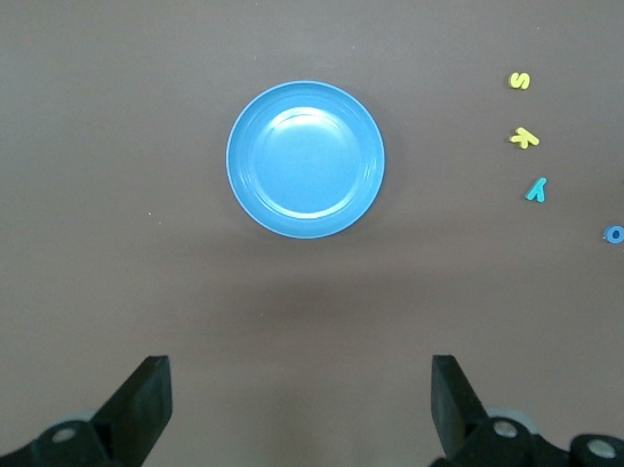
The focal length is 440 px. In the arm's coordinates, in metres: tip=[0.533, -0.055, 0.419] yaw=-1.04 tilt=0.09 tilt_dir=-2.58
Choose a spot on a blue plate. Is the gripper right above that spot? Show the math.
Blue plate: at (305, 159)
Spot straight below the gripper: (321, 189)
Gap right in the picture ≈ -0.020 m
Gap up in the picture ≈ 0.039 m
Picture right, in the arm's axes = (cos(yaw), sin(yaw)) = (cos(-1.04), sin(-1.04)) = (0.506, -0.862)
Picture up, in the arm's axes = (-sin(yaw), cos(yaw)) = (0.862, 0.506)
Move = gap right × picture right + gap up × picture up = -0.020 × (0.506, -0.862) + 0.039 × (0.862, 0.506) = (0.023, 0.037) m
New position = tip + move = (0.533, -0.055) + (0.023, 0.037) = (0.556, -0.018) m
Distance to move = √(0.023² + 0.037²) = 0.044 m
Lined up (within 0.02 m)? 0.044 ≥ 0.02, so no
